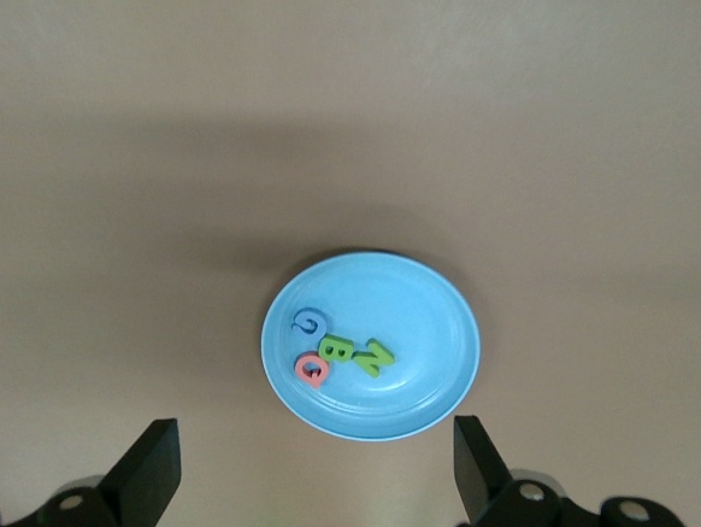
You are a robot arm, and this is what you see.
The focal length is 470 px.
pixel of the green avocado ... Green avocado not visible.
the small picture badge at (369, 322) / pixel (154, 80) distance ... Not in the image.
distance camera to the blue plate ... 43.2 centimetres.
